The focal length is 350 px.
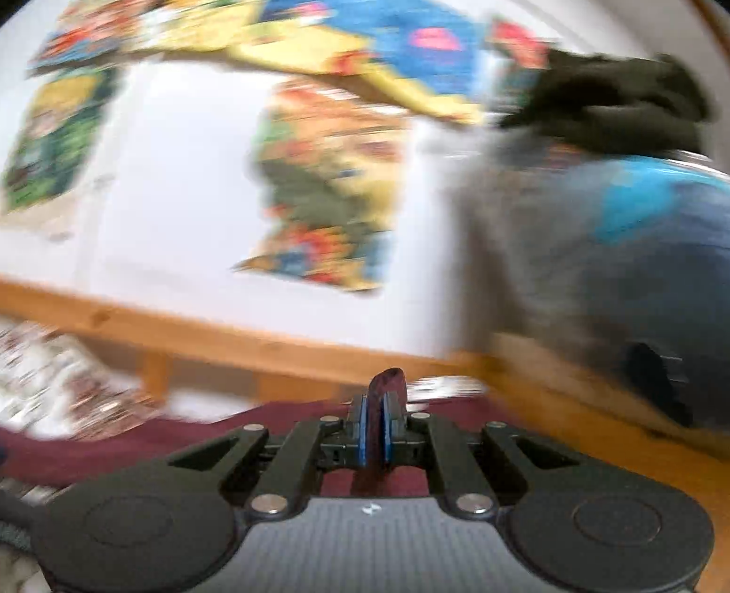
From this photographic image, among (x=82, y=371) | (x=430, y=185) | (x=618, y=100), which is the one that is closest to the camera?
(x=618, y=100)

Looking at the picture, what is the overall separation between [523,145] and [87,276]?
2.403 ft

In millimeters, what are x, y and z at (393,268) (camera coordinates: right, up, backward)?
(49, 50, -608)

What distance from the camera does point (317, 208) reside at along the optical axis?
0.573m

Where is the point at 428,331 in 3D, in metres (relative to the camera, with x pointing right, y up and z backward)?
(0.114, -0.062, -0.623)

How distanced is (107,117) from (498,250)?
740 mm

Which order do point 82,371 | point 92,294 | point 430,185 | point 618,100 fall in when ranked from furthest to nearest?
point 430,185 > point 92,294 > point 82,371 > point 618,100

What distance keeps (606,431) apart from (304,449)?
0.380 metres

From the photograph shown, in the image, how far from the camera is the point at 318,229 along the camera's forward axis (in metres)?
0.574

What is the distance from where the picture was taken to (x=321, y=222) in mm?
575

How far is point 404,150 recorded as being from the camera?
608 millimetres

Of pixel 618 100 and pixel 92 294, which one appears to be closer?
pixel 618 100

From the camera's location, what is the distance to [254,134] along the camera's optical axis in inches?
21.27

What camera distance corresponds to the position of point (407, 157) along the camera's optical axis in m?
0.611

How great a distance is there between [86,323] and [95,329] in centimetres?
2.0

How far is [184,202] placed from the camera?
0.515 metres

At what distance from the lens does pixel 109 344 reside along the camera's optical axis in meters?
0.435

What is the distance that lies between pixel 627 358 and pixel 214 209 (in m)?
0.597

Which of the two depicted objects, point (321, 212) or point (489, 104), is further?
point (489, 104)

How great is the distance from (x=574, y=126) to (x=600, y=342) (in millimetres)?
286

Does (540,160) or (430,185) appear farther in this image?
(430,185)

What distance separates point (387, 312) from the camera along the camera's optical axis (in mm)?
605

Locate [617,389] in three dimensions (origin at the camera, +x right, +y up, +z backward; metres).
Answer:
(0.302, -0.107, -0.327)
